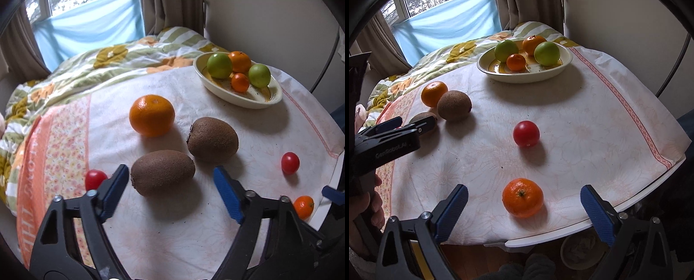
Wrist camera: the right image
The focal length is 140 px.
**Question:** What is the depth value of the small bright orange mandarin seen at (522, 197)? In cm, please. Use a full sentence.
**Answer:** Measured from the camera, the small bright orange mandarin seen at (522, 197) is 10.9 centimetres away.

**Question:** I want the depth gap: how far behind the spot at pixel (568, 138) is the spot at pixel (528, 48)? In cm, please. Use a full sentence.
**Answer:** Relative to the camera, the spot at pixel (528, 48) is deeper than the spot at pixel (568, 138) by 9.1 centimetres.

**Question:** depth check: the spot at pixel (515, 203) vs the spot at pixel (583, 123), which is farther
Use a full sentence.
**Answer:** When the spot at pixel (515, 203) and the spot at pixel (583, 123) are compared by camera distance, the farther is the spot at pixel (583, 123).

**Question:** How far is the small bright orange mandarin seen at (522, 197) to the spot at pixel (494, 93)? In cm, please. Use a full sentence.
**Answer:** The small bright orange mandarin seen at (522, 197) and the spot at pixel (494, 93) are 18.4 centimetres apart.

